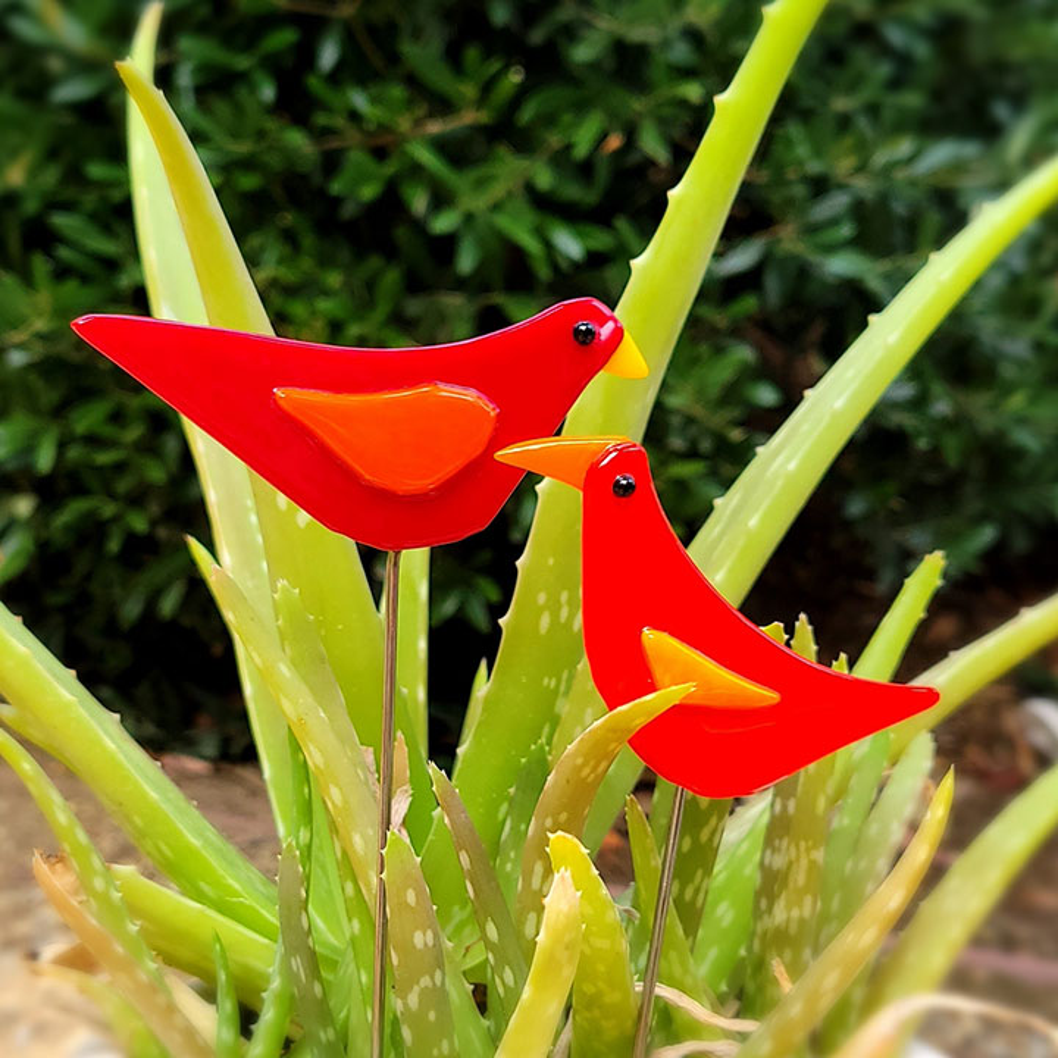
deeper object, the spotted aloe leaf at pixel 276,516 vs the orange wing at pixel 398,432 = The spotted aloe leaf
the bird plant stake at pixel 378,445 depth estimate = 13 inches
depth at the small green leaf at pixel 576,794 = 14 inches
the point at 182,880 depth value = 16 inches
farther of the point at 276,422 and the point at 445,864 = The point at 445,864
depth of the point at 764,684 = 13 inches
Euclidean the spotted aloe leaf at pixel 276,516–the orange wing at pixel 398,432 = 4 inches
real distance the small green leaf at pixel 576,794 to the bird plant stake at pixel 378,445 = 3 inches
